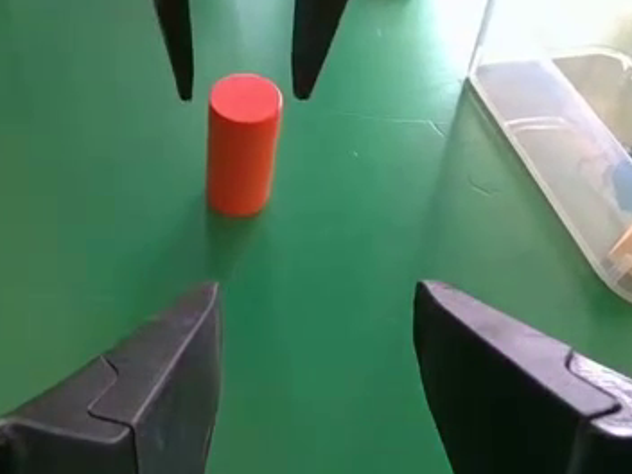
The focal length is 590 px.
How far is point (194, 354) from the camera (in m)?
0.081
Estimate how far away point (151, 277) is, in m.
0.246
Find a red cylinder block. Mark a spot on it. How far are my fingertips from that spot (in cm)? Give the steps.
Where the fingertips would meet: pixel (327, 304), depth ≈ 10.9 cm
Red cylinder block: pixel (243, 149), depth ≈ 23.2 cm
Forward = object depth − fingertip depth = 23.2 − 10.9 = 12.3 cm
Right of the fingertips ≈ -2.2 cm
Down from the fingertips ≈ -4.0 cm
Distance = √(forward² + right² + down²) = √(12.3² + (-2.2)² + (-4.0)²) = 13.1 cm
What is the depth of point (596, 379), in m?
0.067
